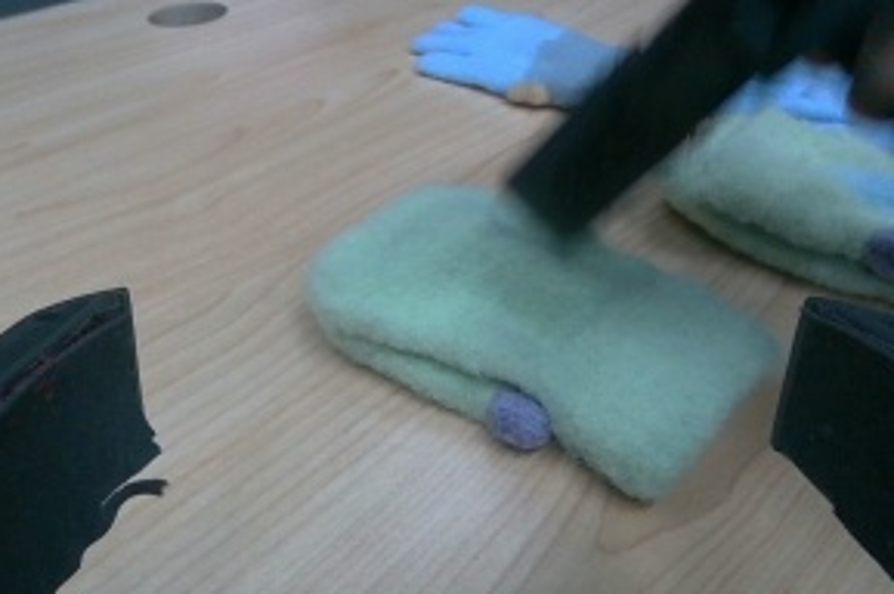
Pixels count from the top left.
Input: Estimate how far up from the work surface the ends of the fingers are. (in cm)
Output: 6 cm
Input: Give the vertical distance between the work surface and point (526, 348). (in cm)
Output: 2 cm
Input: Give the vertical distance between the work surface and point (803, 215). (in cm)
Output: 2 cm
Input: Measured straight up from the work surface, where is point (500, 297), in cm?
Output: 2 cm
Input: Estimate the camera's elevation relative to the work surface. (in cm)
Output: 13 cm
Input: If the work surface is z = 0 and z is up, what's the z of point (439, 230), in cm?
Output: 3 cm
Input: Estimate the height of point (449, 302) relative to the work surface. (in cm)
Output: 2 cm
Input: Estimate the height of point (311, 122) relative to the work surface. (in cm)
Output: 0 cm
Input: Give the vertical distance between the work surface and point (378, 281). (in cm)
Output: 2 cm
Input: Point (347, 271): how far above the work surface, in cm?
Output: 2 cm
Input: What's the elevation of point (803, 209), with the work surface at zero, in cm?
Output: 2 cm
